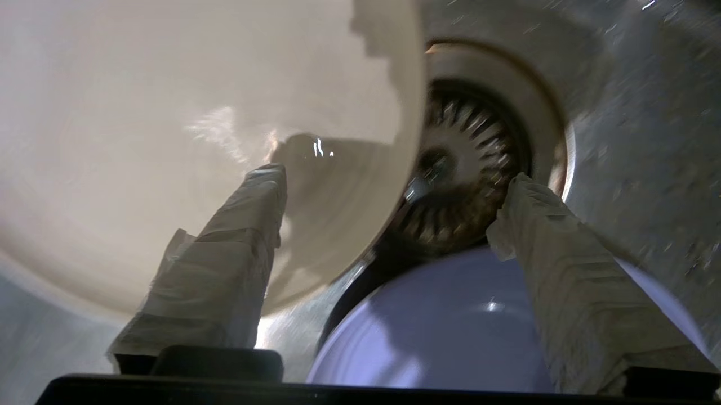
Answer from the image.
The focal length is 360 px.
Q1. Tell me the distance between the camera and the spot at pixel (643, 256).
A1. 15.3 centimetres, roughly.

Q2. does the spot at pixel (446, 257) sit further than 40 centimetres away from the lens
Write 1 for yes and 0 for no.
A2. 0

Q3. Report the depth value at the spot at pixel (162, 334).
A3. It's about 6.8 centimetres away.

